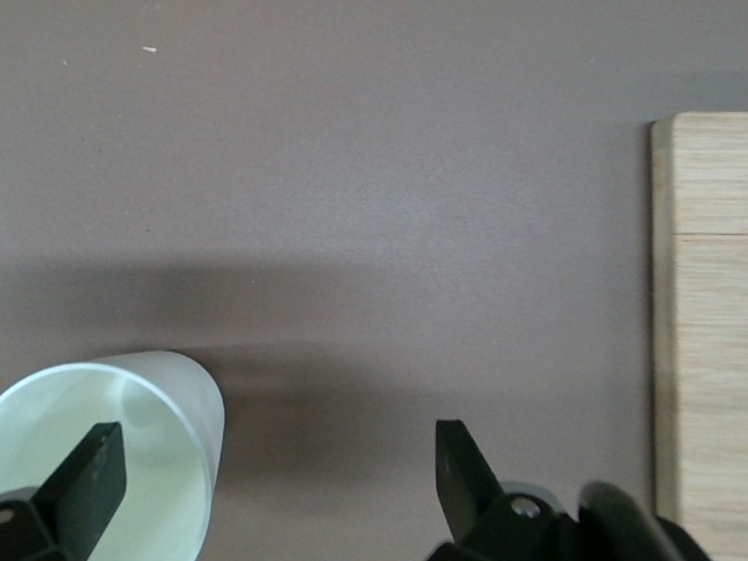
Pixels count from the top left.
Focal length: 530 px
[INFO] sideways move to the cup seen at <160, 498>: 50 millimetres to the left
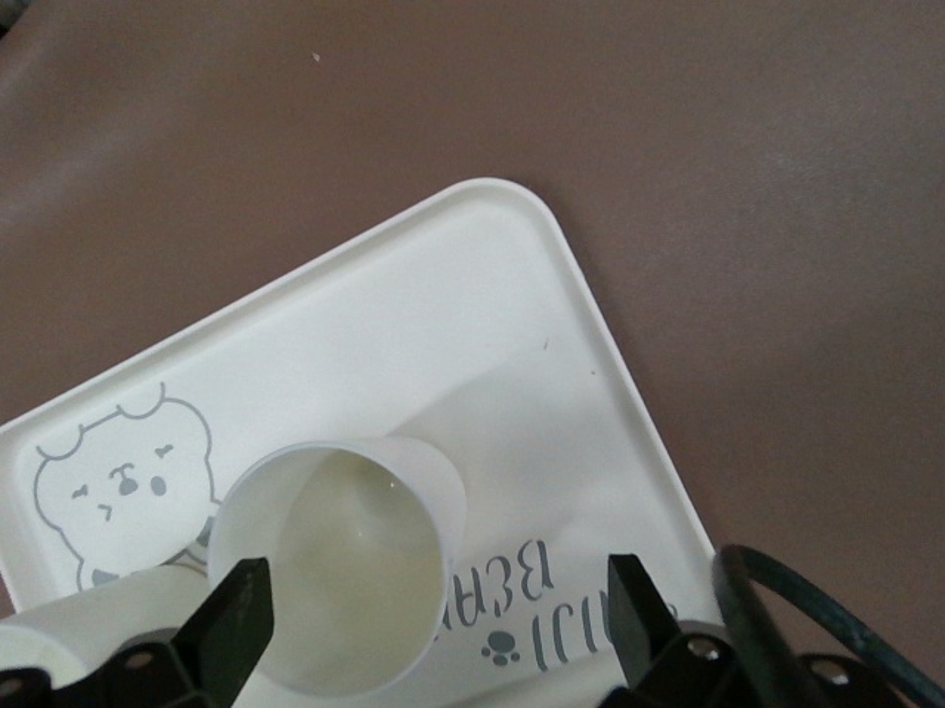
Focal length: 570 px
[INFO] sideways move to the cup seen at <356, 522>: 39 millimetres to the left
